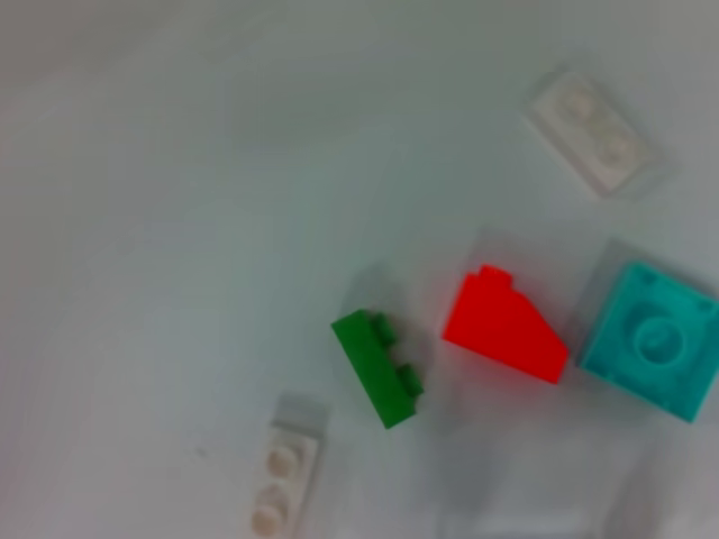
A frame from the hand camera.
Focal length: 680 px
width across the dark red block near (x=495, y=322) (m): 0.019
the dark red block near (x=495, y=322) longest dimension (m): 0.029
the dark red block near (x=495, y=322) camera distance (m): 0.185
